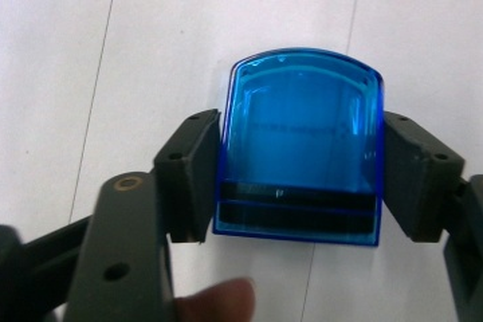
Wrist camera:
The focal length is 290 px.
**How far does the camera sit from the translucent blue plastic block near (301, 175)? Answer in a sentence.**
The distance from the camera to the translucent blue plastic block near (301, 175) is 8 cm.

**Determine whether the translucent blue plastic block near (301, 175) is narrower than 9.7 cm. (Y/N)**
Y.

